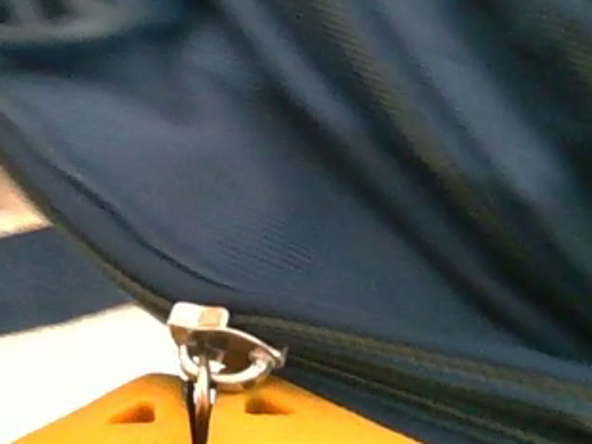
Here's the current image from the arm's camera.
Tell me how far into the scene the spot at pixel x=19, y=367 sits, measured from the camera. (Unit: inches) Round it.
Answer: Approx. 8 in.
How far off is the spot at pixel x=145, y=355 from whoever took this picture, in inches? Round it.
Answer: Approx. 8 in.
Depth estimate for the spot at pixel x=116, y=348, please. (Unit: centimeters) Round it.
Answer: Approx. 20 cm.
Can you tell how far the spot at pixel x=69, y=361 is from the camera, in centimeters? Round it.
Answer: Approx. 20 cm.
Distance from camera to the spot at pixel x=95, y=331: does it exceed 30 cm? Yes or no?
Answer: No.
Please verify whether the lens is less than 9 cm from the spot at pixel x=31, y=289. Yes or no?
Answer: No.
